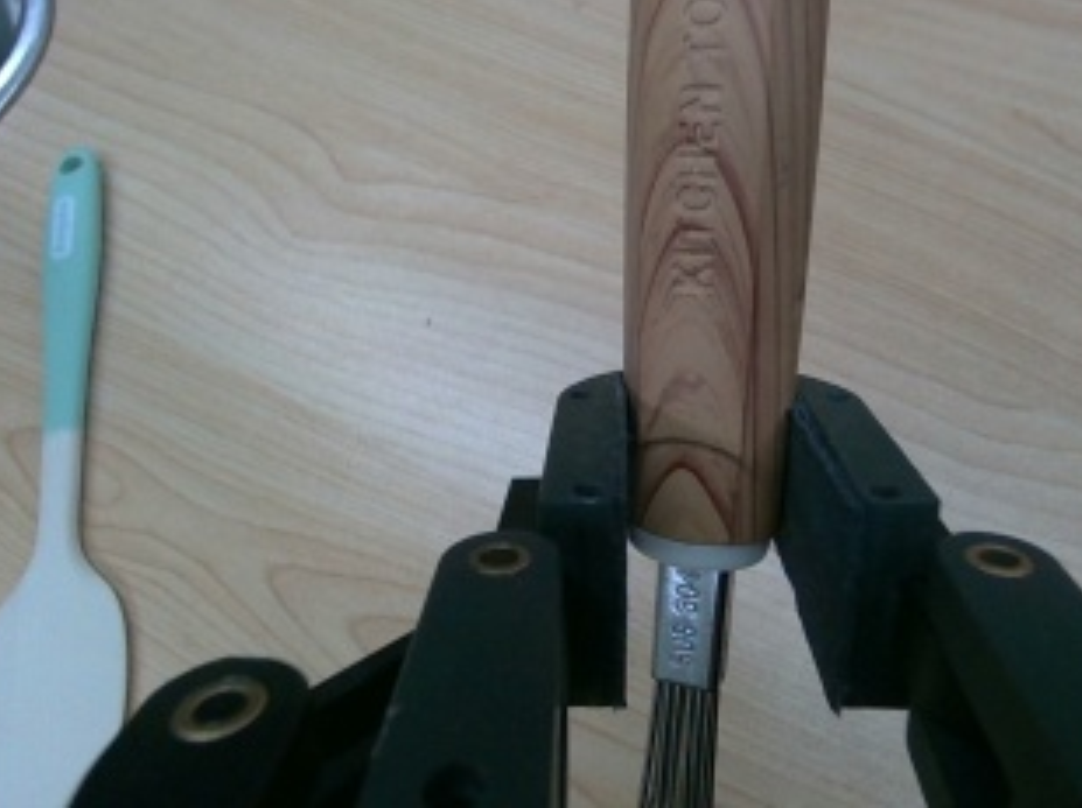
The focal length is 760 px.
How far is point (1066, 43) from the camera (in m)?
0.245
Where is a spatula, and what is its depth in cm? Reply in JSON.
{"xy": [50, 494], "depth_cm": 21.2}
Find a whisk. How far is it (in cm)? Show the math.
Pixel: (719, 232)
Edge pixels: (628, 384), (792, 390)
Span in the image = √((792 - 628)² + (390 - 384)²) = 164 px
Actual span ≈ 2.0 cm
Depth = focal length · actual span / span in the image = 760 · 2.0 / 164 = 9.3 cm
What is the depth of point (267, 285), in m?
0.237
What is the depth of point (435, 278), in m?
0.233
